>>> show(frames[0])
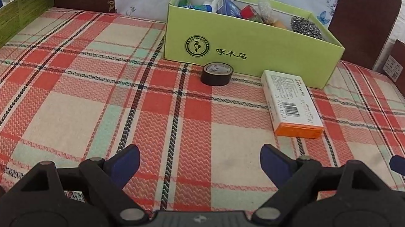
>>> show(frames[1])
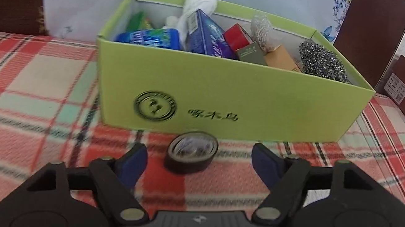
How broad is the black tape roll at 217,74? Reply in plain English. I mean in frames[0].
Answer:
It's about 0.042 metres across.
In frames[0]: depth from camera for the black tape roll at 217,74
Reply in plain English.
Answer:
0.306 metres or so.
